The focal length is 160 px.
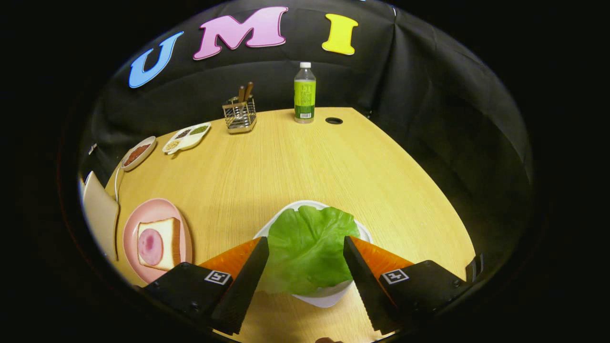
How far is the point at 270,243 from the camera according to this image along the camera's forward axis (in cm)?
16.5

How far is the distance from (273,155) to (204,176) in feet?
0.525

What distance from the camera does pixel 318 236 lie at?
0.168 metres

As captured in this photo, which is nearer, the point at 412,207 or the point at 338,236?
the point at 338,236

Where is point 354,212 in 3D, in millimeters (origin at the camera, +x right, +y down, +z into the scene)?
(68, 60, 224)

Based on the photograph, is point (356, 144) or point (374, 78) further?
point (374, 78)

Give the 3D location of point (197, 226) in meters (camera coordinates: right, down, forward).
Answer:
(-0.179, 0.090, 0.192)

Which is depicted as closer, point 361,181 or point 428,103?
point 361,181

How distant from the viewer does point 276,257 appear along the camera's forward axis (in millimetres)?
154

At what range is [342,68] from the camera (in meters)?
0.547

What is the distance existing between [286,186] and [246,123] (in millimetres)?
268

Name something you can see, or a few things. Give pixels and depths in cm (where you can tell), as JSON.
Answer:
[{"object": "green-labelled bottle", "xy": [305, 93], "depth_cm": 37.2}, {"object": "divided white dish", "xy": [187, 137], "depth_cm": 37.5}, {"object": "pink plate", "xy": [159, 209]}, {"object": "green lettuce leaf", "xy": [307, 245], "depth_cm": 16.3}, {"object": "white tray", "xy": [320, 300]}, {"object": "small oval dish", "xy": [137, 153]}]

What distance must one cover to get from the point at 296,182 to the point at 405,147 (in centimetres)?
73.0

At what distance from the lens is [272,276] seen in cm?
13.7

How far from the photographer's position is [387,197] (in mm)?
244

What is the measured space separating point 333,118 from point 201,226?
19.32 inches

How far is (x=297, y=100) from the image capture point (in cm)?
39.6

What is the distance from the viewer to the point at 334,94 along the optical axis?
0.661m
